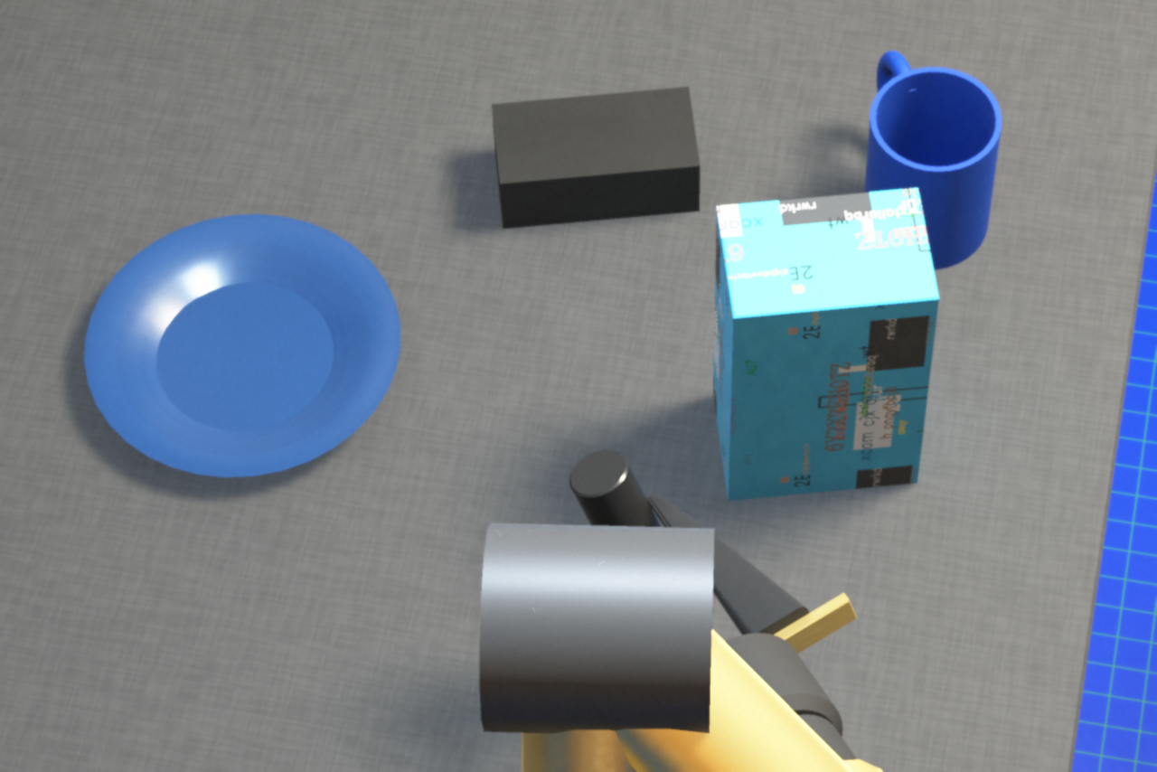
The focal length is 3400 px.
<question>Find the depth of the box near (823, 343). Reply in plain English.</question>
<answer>It's roughly 1.63m from the lens.</answer>
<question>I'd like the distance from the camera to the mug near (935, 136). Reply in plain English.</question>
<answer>It's about 1.82m away.</answer>
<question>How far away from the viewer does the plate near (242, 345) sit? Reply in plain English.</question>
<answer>Around 1.80m.</answer>
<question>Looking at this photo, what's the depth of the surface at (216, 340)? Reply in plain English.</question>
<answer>The surface at (216, 340) sits about 1.80m away.</answer>
